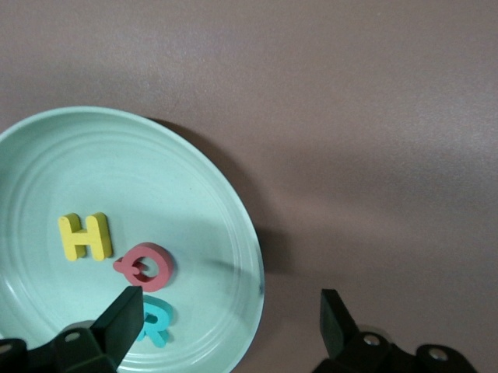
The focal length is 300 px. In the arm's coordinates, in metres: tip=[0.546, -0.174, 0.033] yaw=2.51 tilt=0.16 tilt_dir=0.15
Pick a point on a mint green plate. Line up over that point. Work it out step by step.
Mint green plate: at (83, 161)
Where the gripper would land: (240, 279)
Gap right in the image ≈ -0.102 m
Gap up in the image ≈ 0.074 m
Image right, in the arm's axes = (cos(yaw), sin(yaw)) = (cos(2.51), sin(2.51)) = (-0.807, 0.590)
Image up, in the arm's axes = (-sin(yaw), cos(yaw)) = (-0.590, -0.807)
Move = gap right × image right + gap up × image up = -0.102 × (-0.807, 0.590) + 0.074 × (-0.590, -0.807) = (0.039, -0.120) m
Target = tip + move = (0.546, -0.174) + (0.039, -0.120) = (0.585, -0.294) m
Distance to move = √(0.039² + (-0.120)²) = 0.126 m
Already lined up (within 0.02 m)? 0.126 ≥ 0.02, so no
